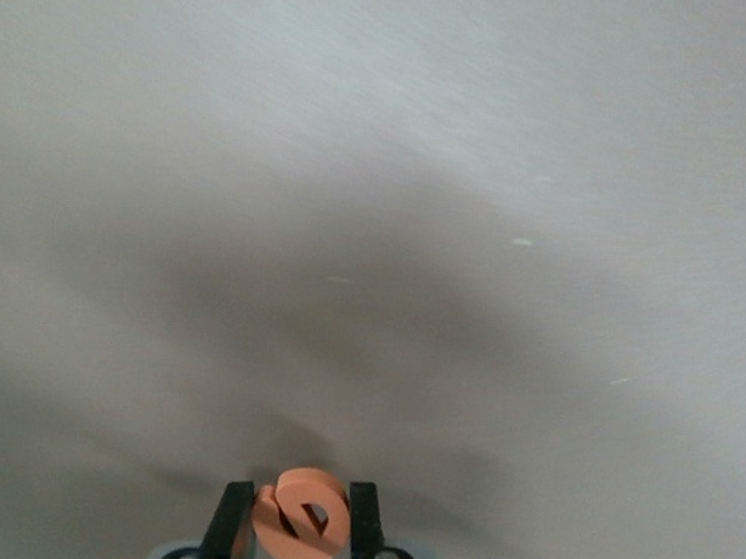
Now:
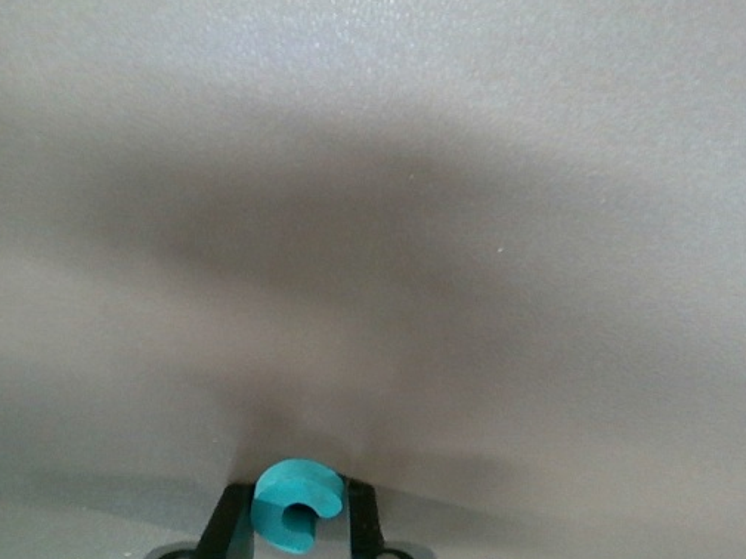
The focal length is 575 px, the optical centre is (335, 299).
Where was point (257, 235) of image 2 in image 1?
[121, 510]
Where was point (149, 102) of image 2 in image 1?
[65, 413]
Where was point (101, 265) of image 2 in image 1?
[7, 503]
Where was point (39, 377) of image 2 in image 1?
out of view
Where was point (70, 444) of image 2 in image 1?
out of view
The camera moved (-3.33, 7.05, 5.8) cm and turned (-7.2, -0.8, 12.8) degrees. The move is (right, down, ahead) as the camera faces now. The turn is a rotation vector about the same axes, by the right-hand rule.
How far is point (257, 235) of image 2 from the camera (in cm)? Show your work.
In image 1: (121, 510)
Lens distortion: small
Corrected for the turn = (121, 510) rotated by (7.2, 0.8, -12.8) degrees = (180, 470)
Parallax in y = 470 - 235 = 235 px
Pixels from centre = 470 - 299 = 171 px
Depth = (focal length × move down - pixels from centre × move ahead) / parallax = (575 × 7.05 - 171 × 5.8) / 235 = (4053.75 - 991.8) / 235 = 3061.95 / 235 = 13.0 cm
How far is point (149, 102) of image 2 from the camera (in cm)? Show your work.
In image 1: (65, 413)
Lens distortion: small
Corrected for the turn = (65, 413) rotated by (7.2, 0.8, -12.8) degrees = (104, 394)
Parallax in y = 394 - 102 = 292 px
Pixels from centre = 394 - 299 = 95 px
Depth = (focal length × move down - pixels from centre × move ahead) / parallax = (575 × 7.05 - 95 × 5.8) / 292 = (4053.75 - 551) / 292 = 3502.75 / 292 = 12.0 cm
